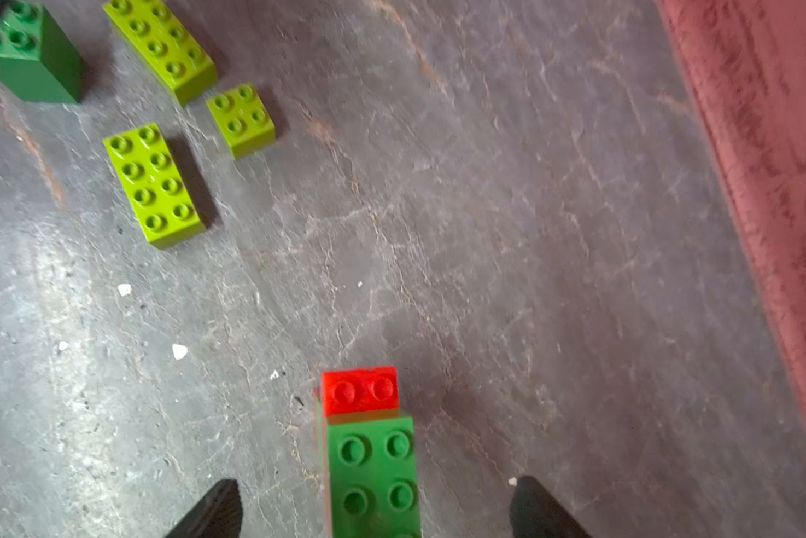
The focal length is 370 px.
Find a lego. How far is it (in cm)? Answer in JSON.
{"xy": [145, 22], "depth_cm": 22.9}
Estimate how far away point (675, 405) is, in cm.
29.9
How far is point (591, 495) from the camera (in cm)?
27.5
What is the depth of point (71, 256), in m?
0.224
